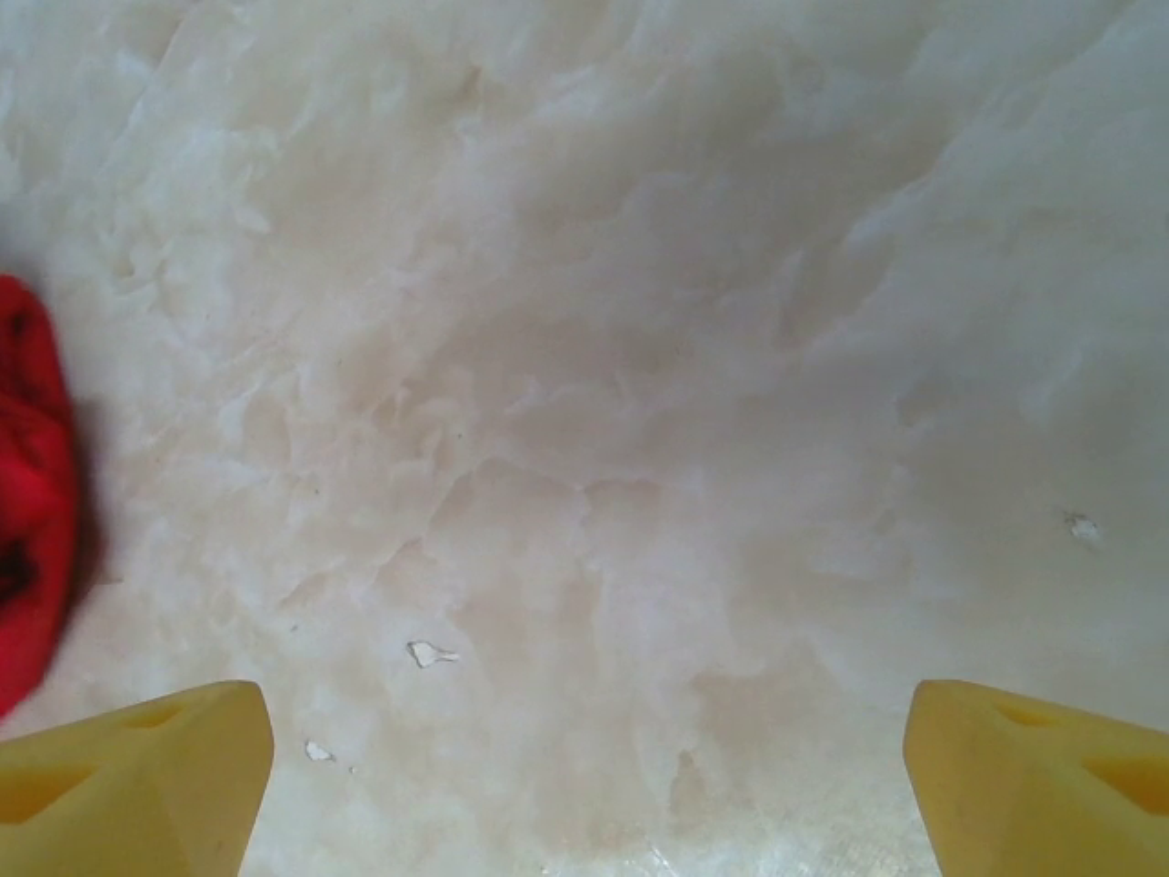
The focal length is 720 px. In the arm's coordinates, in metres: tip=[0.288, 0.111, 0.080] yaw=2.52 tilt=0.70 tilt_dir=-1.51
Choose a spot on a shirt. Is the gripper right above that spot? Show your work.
Shirt: pixel (28, 494)
Going straight down, the gripper lands at: (739, 628)
Error right in the picture: about -0.239 m
Error up in the picture: about 0.031 m
Picture right, in the arm's axes = (cos(yaw), sin(yaw)) = (cos(2.52), sin(2.52)) = (-0.813, 0.582)
Picture up, in the arm's axes = (-sin(yaw), cos(yaw)) = (-0.582, -0.813)
Move = error right * picture right + error up * picture up = -0.239 * (-0.813, 0.582) + 0.031 * (-0.582, -0.813) = (0.176, -0.164) m
Target = tip + move = (0.288, 0.111) + (0.176, -0.164) = (0.464, -0.053) m
Distance to move = sqrt(0.176^2 + (-0.164)^2) = 0.241 m
Lined up (within 0.02 m)? 0.241 >= 0.02, so no
